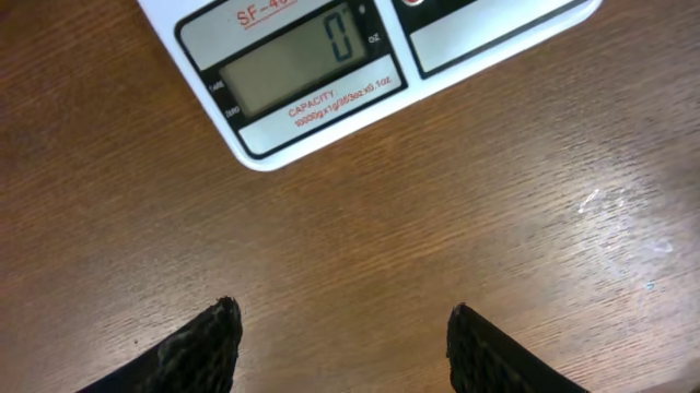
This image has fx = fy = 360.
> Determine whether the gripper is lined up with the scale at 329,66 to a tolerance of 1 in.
No
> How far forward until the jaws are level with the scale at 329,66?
Roughly 0.068 m ahead of the tips.
